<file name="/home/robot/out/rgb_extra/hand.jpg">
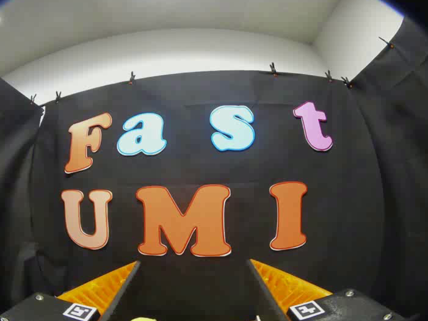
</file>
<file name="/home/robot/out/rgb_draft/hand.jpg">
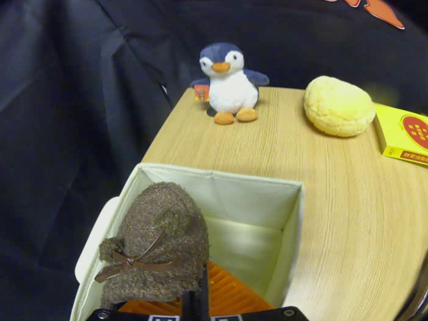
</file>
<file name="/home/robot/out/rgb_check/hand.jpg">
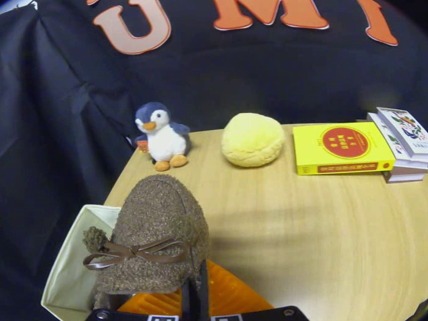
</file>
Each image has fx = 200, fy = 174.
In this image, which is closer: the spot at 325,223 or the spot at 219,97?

spot at 325,223

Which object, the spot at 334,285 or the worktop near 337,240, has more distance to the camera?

worktop near 337,240

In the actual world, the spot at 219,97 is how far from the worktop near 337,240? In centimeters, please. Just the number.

64.1

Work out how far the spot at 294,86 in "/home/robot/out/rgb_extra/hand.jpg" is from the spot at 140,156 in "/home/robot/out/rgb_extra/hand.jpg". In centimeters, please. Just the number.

95.8

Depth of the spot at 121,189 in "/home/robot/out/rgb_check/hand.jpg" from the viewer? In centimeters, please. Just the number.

58.2

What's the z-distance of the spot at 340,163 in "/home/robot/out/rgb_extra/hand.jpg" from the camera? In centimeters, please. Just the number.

87.0

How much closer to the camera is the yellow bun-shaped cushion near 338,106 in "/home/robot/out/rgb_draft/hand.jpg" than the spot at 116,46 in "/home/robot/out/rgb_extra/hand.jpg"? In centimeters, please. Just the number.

90.8

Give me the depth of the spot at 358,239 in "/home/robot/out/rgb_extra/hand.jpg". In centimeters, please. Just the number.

72.7

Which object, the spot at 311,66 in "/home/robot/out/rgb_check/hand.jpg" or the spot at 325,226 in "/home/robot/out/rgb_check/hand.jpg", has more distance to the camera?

spot at 311,66 in "/home/robot/out/rgb_check/hand.jpg"

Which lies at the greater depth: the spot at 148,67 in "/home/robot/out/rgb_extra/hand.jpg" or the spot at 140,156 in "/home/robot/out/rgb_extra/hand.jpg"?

spot at 148,67 in "/home/robot/out/rgb_extra/hand.jpg"

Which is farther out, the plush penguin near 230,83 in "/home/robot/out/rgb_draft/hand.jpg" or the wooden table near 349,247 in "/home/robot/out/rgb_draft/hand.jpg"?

plush penguin

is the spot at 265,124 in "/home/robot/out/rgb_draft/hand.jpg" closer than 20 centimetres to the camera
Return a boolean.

False

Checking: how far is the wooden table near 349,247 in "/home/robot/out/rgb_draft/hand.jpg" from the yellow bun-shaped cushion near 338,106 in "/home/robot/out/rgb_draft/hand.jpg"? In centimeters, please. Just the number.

29.8

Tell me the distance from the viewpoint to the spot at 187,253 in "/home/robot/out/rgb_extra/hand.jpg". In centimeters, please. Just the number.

71.1

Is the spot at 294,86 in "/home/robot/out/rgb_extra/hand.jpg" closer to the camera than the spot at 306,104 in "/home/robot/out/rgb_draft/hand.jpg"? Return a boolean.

False

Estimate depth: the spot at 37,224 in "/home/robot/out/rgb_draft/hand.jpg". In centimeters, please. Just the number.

44.1

